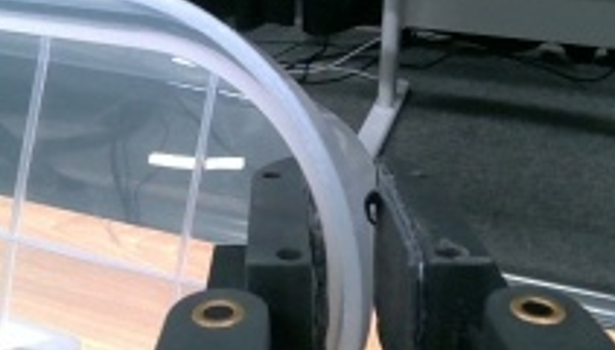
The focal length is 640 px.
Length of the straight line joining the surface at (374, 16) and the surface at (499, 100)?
Approximately 51 cm.
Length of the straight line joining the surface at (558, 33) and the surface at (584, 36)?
Approximately 6 cm.
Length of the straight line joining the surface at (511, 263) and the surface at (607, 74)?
Approximately 84 cm.
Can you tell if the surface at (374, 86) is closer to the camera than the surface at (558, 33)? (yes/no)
No
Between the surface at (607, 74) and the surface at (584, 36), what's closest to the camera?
The surface at (584, 36) is nearer.
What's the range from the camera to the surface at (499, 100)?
The camera is 174 cm from the surface at (499, 100).
